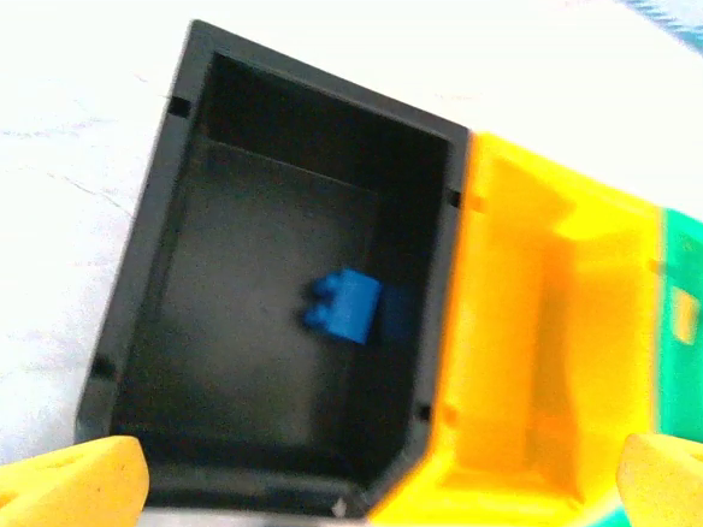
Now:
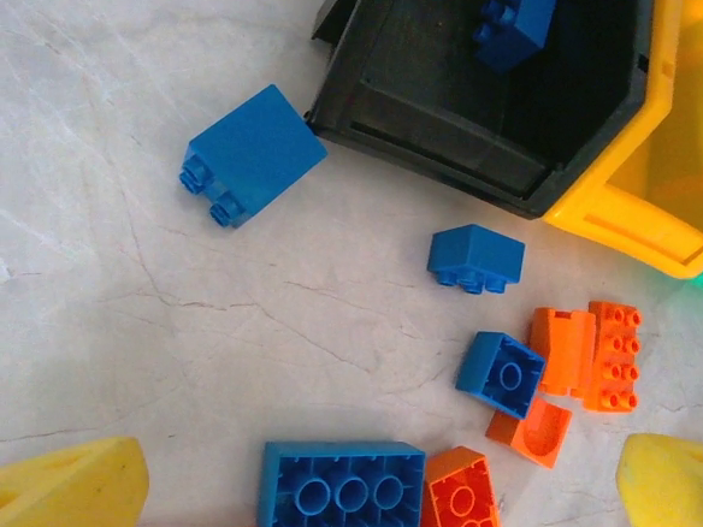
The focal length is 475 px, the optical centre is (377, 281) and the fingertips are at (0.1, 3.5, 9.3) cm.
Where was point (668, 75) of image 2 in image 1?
[452, 424]
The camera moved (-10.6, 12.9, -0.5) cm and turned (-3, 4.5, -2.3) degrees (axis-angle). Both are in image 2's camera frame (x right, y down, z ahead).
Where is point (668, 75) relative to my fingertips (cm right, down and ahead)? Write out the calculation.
Match in image 1: (452, 424)
Lens distortion: small
Corrected for the turn = (452, 424) rotated by (3, -4.5, 2.3) degrees = (408, 398)
Disparity in y = 398 - 75 = 323 px
Pixels from centre = 398 - 281 = 117 px
Depth = (focal length × move down - pixels from centre × move ahead) / disparity = (475 × 12.9 - 117 × (-0.5)) / 323 = (6127.5 - (-58.5)) / 323 = 6186 / 323 = 19.2 cm
Right of the camera ≈ 12.0 cm
Down from the camera ≈ -8.5 cm
Offset = (right, down, depth) - fingertips = (12.0, -8.5, 19.2) - (0.1, 3.5, 9.3) = (11.9, -12.0, 9.9) cm
Between the fingers? no
